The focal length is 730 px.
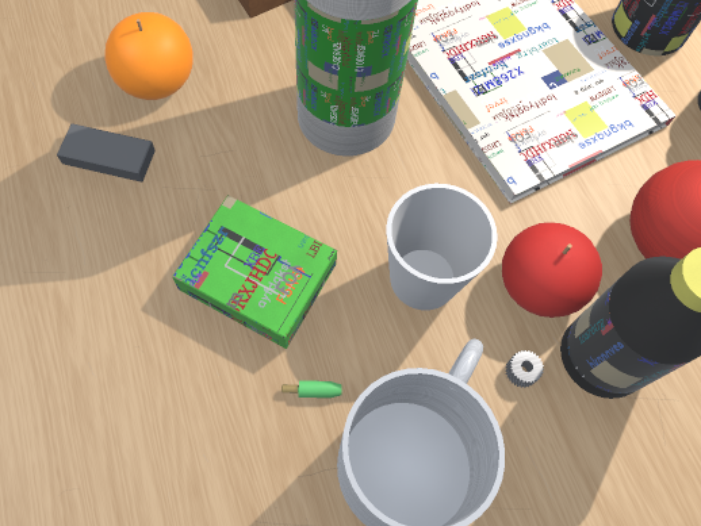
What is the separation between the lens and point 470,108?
54.9 cm

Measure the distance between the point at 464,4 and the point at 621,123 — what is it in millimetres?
156

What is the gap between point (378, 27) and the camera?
415 mm

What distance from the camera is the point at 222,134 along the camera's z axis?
547 mm

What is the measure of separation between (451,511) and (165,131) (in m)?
0.34

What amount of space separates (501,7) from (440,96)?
0.10 metres

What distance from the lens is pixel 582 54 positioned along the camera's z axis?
1.880 ft

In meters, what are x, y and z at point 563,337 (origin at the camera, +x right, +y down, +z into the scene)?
(0.140, 0.049, 0.495)

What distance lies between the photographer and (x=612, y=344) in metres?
0.42

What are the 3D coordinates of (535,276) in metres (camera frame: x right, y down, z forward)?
(0.114, 0.008, 0.461)

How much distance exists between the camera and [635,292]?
394 millimetres

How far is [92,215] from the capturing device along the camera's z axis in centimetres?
51.6

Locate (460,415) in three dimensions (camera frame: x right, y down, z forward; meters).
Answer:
(0.064, 0.090, 0.439)

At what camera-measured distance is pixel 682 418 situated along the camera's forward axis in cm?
48.3

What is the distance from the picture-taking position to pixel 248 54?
577 millimetres
